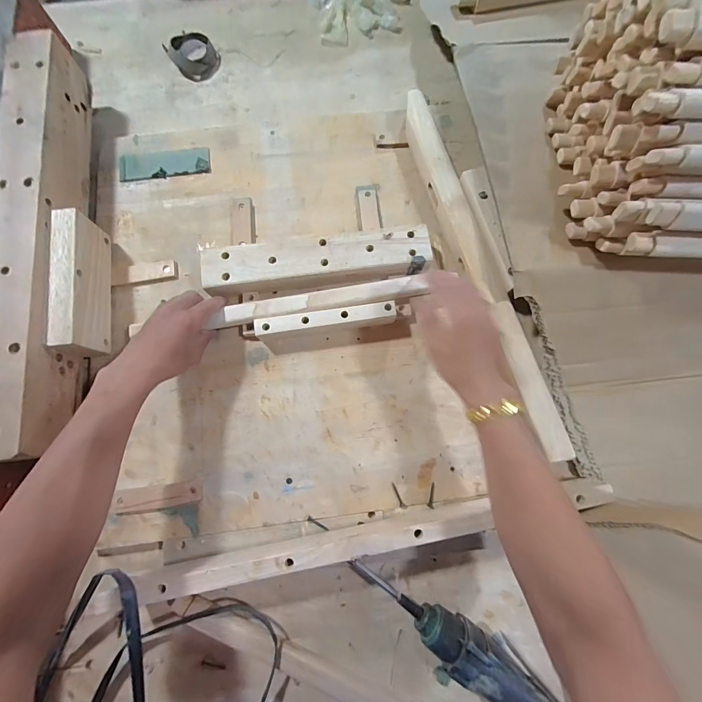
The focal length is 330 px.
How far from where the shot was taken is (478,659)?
345 mm

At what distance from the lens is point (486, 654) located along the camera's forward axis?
13.77 inches

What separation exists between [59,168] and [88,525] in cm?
45.1

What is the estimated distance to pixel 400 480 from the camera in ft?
1.361

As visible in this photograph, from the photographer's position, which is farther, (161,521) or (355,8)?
(355,8)

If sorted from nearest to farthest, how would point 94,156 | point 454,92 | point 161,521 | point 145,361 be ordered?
1. point 145,361
2. point 161,521
3. point 94,156
4. point 454,92

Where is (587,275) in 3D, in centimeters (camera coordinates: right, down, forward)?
(28.9, -9.2, 40.1)

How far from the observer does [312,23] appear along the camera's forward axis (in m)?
0.598

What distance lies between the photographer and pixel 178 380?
43.4 centimetres

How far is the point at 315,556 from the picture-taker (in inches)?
13.84

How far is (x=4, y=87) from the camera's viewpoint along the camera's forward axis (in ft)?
1.431

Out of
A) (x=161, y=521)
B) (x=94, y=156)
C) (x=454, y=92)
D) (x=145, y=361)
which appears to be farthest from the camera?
(x=454, y=92)

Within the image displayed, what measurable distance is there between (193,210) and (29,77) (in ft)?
0.818

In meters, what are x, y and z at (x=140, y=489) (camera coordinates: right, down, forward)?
(-0.259, 0.170, 0.404)

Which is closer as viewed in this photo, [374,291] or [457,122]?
[374,291]

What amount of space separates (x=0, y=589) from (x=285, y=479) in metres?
0.245

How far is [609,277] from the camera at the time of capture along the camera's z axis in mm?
404

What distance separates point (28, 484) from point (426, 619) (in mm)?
407

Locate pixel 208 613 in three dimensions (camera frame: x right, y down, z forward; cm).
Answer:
(-16.6, 30.5, 38.3)

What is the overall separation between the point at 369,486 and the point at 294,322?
8.92 inches

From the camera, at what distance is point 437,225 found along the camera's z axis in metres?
0.489

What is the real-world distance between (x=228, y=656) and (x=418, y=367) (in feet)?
1.348

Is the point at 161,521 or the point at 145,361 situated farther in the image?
the point at 161,521
